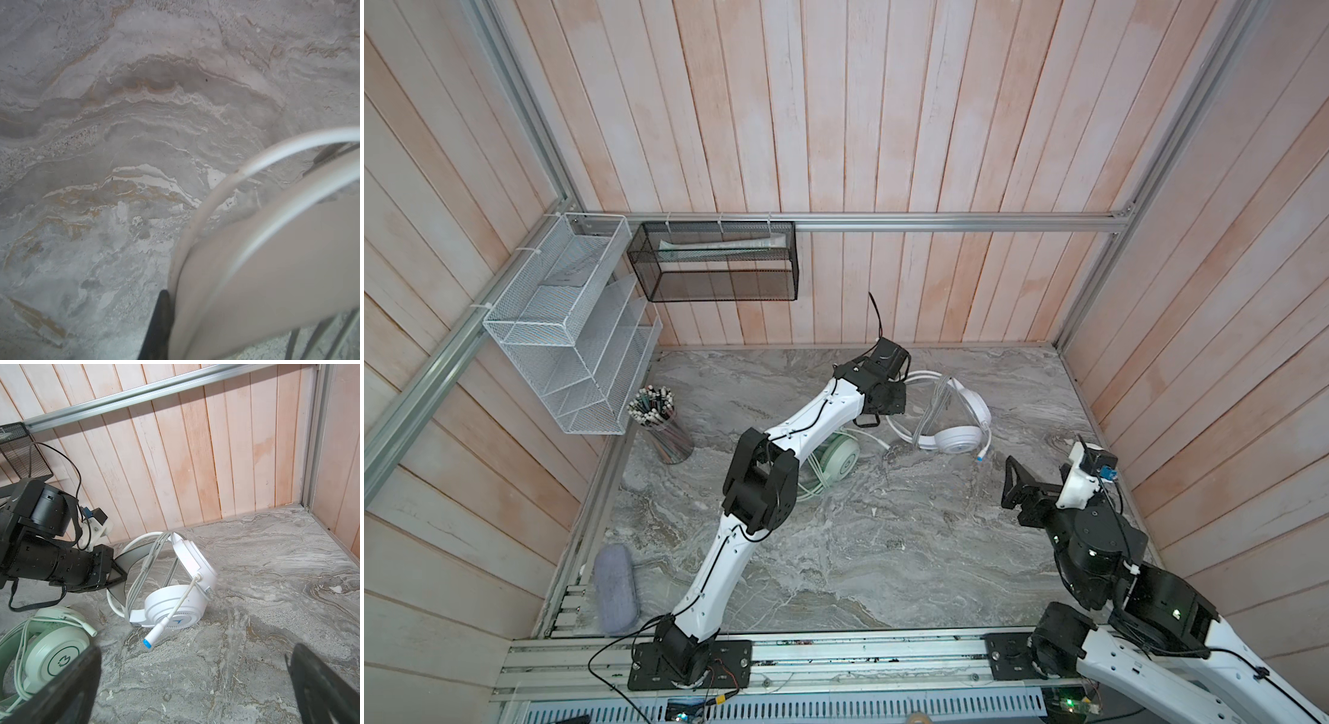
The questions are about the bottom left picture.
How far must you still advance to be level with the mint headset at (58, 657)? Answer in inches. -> 7
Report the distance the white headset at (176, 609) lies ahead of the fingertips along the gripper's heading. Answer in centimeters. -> 15
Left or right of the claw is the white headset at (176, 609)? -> left
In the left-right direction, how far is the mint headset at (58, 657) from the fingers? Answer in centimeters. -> 23 left
